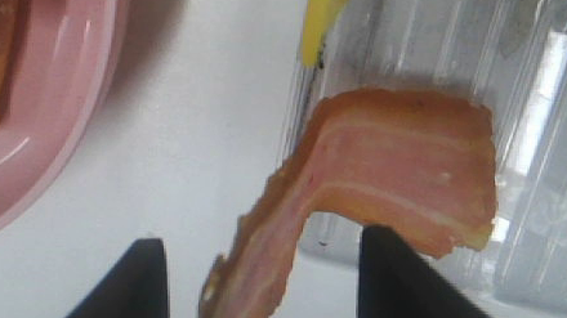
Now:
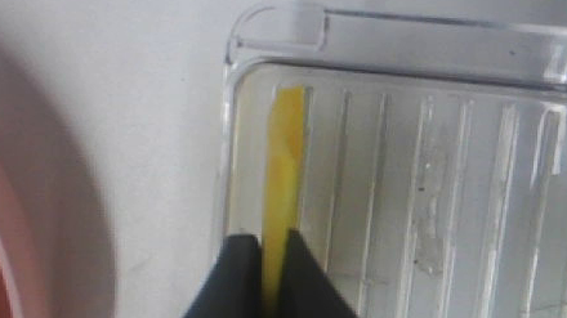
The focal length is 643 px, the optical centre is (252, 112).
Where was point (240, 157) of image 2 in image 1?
out of view
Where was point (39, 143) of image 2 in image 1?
out of view
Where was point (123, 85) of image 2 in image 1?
out of view
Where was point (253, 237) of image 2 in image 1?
on the gripper
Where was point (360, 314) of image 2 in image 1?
out of view
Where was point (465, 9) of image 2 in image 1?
out of view
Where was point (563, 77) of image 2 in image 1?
out of view
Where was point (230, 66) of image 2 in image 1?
out of view
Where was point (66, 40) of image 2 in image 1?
out of view
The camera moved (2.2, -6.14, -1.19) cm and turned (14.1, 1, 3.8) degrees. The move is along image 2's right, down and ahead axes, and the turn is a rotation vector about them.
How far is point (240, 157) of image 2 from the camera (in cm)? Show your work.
Match in image 1: out of view, so can't triangulate
Depth by eye ≈ 18.8 cm
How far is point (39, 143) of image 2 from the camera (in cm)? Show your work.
Match in image 1: out of view, so can't triangulate
Depth by eye ≈ 19.6 cm
